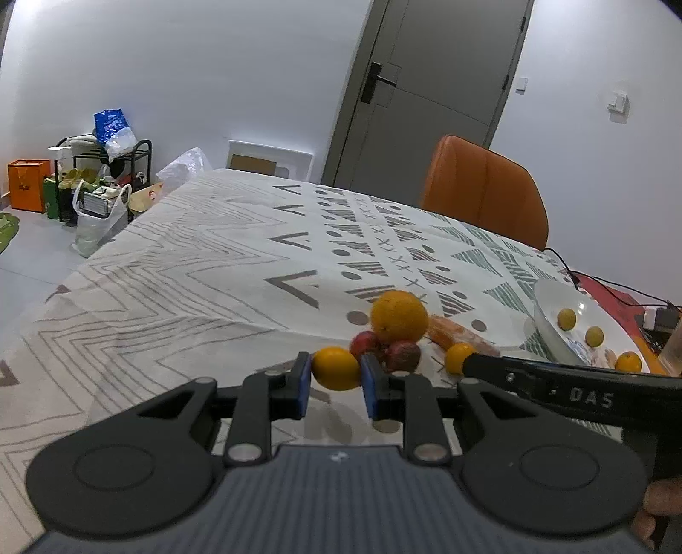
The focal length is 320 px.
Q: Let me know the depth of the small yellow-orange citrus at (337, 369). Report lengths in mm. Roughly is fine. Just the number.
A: 140
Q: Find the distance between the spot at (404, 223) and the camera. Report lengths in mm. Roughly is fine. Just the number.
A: 443
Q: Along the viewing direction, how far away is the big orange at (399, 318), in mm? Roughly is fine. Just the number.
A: 211
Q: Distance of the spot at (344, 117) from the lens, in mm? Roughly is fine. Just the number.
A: 1479
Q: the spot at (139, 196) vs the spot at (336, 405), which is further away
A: spot at (139, 196)
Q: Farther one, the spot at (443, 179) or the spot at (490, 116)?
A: spot at (490, 116)
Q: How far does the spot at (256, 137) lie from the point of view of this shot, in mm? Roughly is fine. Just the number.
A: 1494
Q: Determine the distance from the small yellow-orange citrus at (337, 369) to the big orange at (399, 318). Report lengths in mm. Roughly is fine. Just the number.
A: 84
